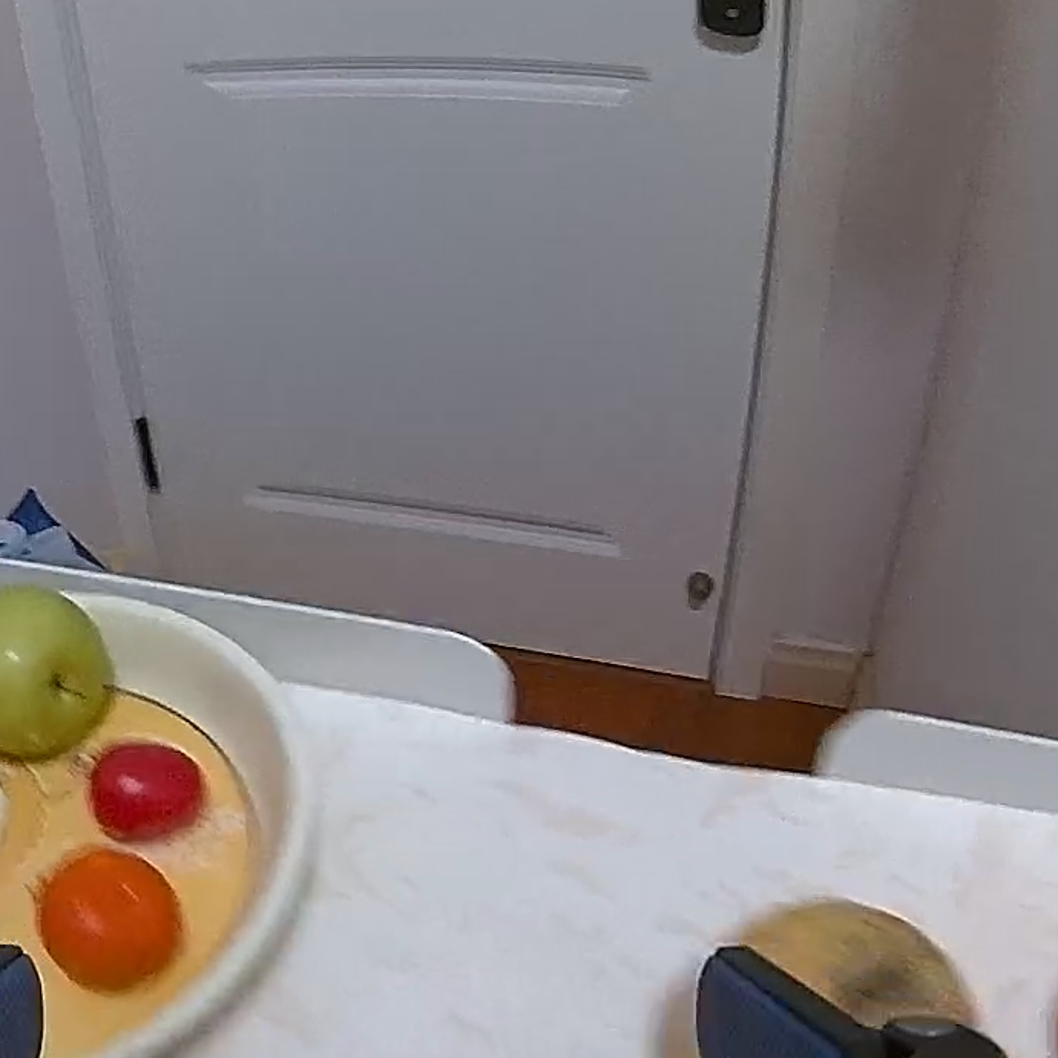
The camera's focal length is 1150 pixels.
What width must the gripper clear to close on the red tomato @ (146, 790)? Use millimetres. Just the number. 35
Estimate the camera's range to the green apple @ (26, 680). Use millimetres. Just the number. 355
